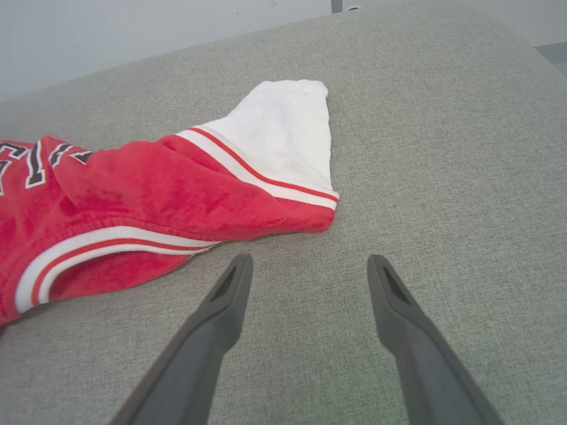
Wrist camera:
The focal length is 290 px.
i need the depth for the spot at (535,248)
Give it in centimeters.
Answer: It's roughly 16 cm from the lens.
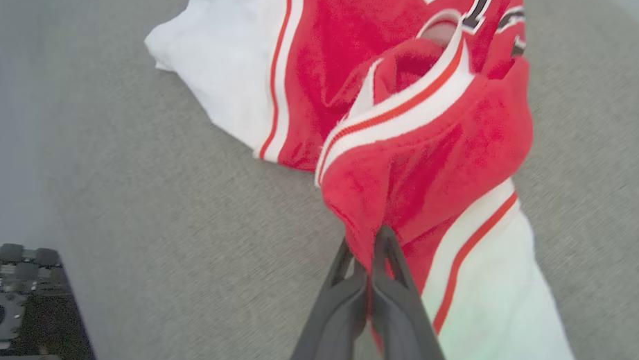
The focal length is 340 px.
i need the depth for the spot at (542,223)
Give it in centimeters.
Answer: It's roughly 18 cm from the lens.
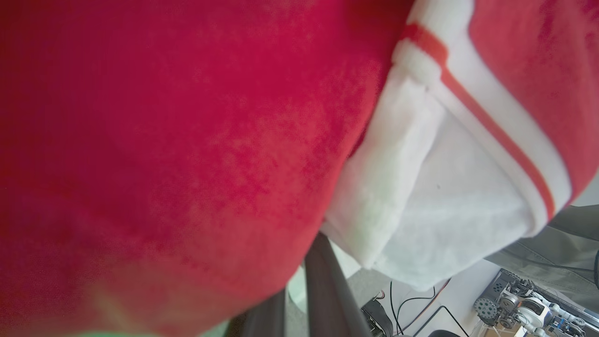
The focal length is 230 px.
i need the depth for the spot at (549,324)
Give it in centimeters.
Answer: It's roughly 138 cm from the lens.
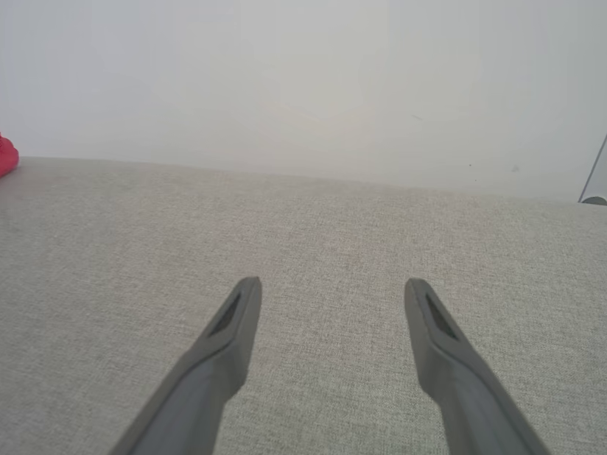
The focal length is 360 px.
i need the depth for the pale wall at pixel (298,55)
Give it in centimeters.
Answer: It's roughly 53 cm from the lens.
